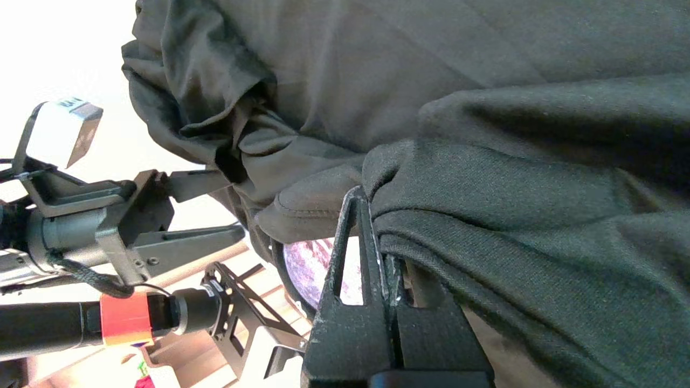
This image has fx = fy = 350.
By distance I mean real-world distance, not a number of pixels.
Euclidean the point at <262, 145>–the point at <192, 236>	8 cm.
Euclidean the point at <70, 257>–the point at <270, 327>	37 cm.
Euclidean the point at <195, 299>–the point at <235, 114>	50 cm.
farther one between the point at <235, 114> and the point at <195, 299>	The point at <195, 299>.
